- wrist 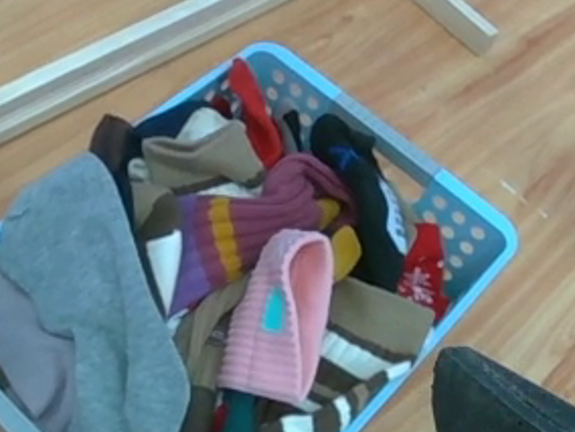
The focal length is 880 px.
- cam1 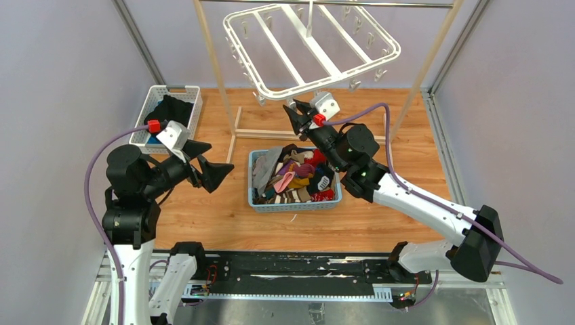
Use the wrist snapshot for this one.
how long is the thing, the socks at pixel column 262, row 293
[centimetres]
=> Around 7.7 cm, longest side.
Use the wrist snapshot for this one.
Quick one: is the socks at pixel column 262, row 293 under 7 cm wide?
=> yes
